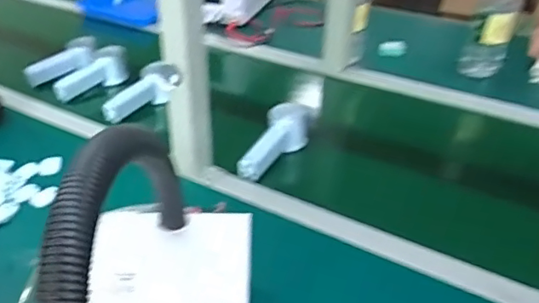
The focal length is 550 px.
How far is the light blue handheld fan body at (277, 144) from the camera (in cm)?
82.8
